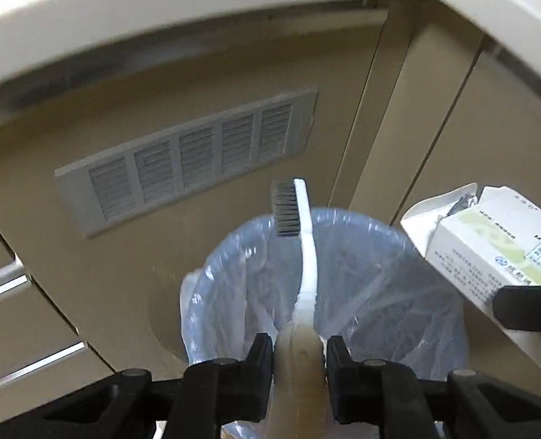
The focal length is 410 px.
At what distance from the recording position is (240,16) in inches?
9.93

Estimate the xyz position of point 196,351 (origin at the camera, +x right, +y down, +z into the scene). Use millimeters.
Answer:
(-59, 102, 307)

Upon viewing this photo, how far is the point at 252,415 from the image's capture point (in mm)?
101

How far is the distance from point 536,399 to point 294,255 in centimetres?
34.5

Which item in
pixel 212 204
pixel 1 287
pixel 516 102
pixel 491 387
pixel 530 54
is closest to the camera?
pixel 491 387

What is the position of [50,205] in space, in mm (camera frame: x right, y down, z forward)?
(-170, -13, 288)

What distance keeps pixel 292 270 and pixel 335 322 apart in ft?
0.316

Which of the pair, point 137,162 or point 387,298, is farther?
point 387,298

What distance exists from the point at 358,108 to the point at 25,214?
0.322 m

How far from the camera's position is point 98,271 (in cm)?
38.2

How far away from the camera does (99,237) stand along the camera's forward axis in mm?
348

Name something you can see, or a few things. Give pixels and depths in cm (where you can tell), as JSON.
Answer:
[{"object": "box", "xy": [494, 247], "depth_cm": 17.1}, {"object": "bin", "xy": [223, 292], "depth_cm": 36.3}, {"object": "white toothbrush", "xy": [305, 247]}, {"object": "vent grille", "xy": [184, 159], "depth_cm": 33.5}]

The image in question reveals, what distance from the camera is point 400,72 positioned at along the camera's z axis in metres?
0.390

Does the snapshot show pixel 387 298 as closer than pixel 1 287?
No

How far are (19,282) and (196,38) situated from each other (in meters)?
0.262

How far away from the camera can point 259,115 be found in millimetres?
341

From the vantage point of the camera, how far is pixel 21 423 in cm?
6.3

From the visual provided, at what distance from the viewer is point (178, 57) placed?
10.04 inches
